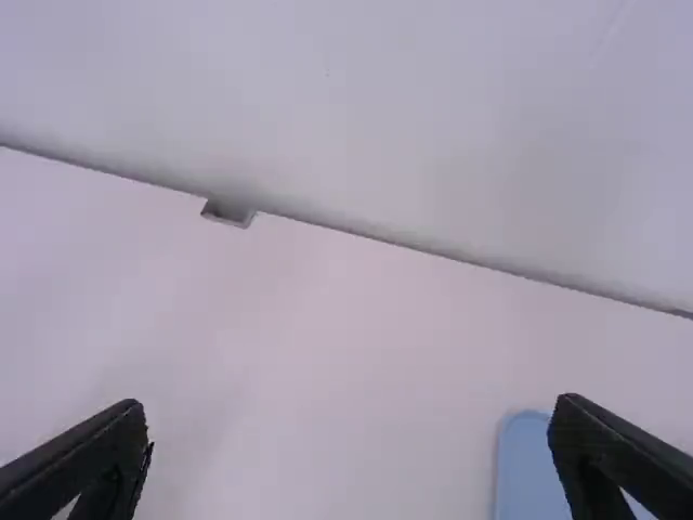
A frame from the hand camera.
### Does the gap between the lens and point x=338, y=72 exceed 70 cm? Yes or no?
No.

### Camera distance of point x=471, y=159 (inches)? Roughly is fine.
~17 in.

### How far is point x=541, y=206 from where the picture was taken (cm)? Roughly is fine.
~45 cm.

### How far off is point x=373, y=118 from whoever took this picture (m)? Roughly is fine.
~0.41 m.

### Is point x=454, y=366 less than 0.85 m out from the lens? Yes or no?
Yes.

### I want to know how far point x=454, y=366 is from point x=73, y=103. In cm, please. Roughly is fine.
~53 cm.

